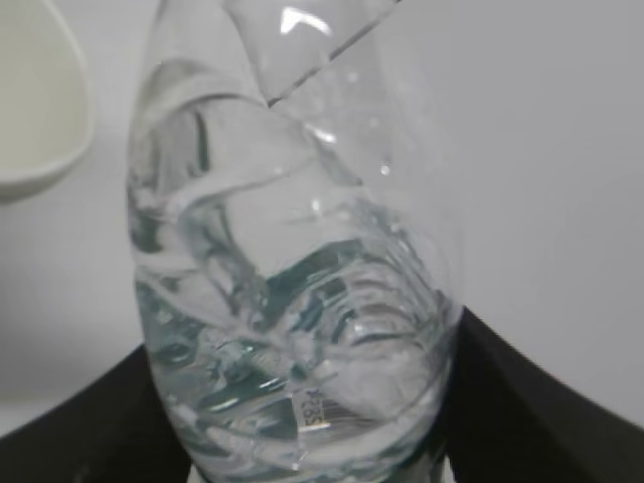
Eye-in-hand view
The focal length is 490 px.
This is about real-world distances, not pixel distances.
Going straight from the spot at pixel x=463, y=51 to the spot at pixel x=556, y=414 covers 423 mm.
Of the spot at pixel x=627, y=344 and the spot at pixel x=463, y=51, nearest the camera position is the spot at pixel x=627, y=344.
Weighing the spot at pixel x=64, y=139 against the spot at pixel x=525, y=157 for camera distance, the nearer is the spot at pixel x=64, y=139.
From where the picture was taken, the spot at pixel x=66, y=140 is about 287 mm away.
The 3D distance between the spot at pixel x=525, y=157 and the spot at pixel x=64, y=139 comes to 339 mm.
